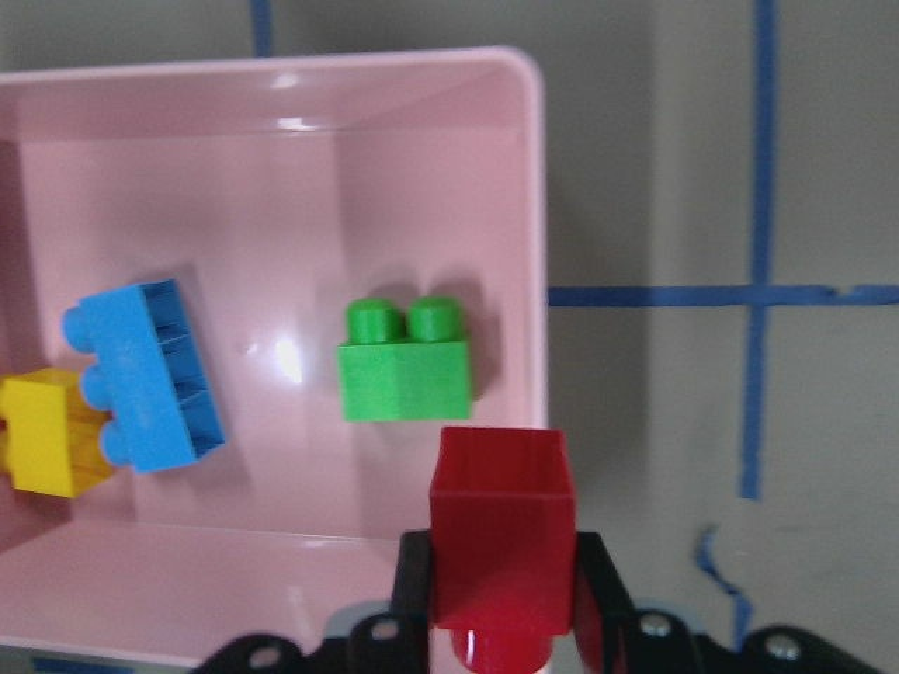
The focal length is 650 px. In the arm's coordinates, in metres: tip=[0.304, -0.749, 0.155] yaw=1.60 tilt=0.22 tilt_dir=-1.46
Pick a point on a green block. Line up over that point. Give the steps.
Green block: pixel (403, 368)
Where the gripper would land: (502, 576)
Offset right in the picture ≈ -0.064 m
Offset up in the picture ≈ 0.029 m
Picture right, in the arm's axes = (cos(yaw), sin(yaw)) = (cos(1.60), sin(1.60)) = (-0.029, 1.000)
Picture up, in the arm's axes = (-sin(yaw), cos(yaw)) = (-1.000, -0.029)
Move = offset right × picture right + offset up × picture up = -0.064 × (-0.029, 1.000) + 0.029 × (-1.000, -0.029) = (-0.027, -0.065) m
Goal = tip + move = (0.304, -0.749) + (-0.027, -0.065) = (0.277, -0.814) m
Distance to move = √((-0.027)² + (-0.065)²) = 0.070 m
Lined up before moving (within 0.02 m)? 0.070 ≥ 0.02, so no
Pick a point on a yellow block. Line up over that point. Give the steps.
Yellow block: pixel (54, 457)
Where the gripper would land: (502, 576)
Offset right in the picture ≈ -0.242 m
Offset up in the picture ≈ -0.016 m, after correcting for the viewing angle (in raw pixels, the point is above the landing spot)
Picture right, in the arm's axes = (cos(yaw), sin(yaw)) = (cos(1.60), sin(1.60)) = (-0.029, 1.000)
Picture up, in the arm's axes = (-sin(yaw), cos(yaw)) = (-1.000, -0.029)
Move = offset right × picture right + offset up × picture up = -0.242 × (-0.029, 1.000) + (-0.016) × (-1.000, -0.029) = (0.023, -0.242) m
Goal = tip + move = (0.304, -0.749) + (0.023, -0.242) = (0.327, -0.991) m
Distance to move = √(0.023² + (-0.242)²) = 0.243 m
Lined up before moving (within 0.02 m)? 0.243 ≥ 0.02, so no
